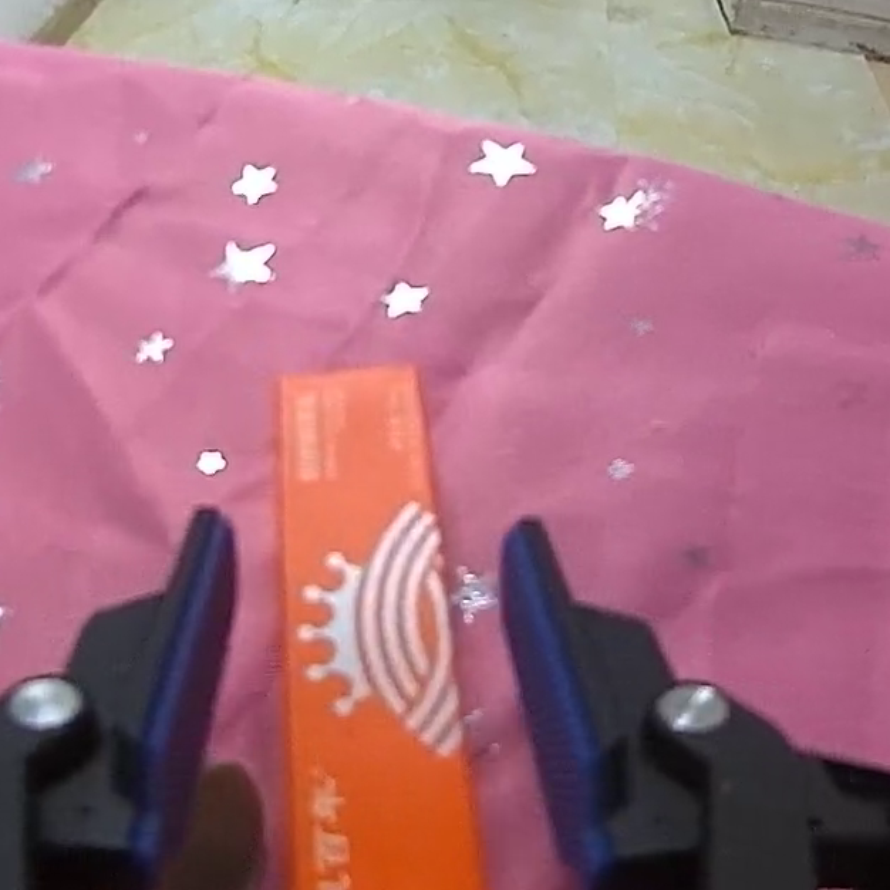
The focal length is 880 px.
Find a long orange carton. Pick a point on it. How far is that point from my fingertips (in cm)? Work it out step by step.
Where the fingertips would meet: pixel (371, 578), depth ≈ 12.9 cm
Long orange carton: pixel (385, 855), depth ≈ 9.4 cm
Forward = object depth - fingertip depth = 9.4 - 12.9 = -3.5 cm
Right of the fingertips ≈ 0.2 cm
Down from the fingertips ≈ 2.7 cm
Straight-line distance = √(forward² + right² + down²) = √((-3.5)² + 0.2² + 2.7²) = 4.4 cm
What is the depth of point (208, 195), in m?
0.213
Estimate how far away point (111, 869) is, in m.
0.064
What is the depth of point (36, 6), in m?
1.719
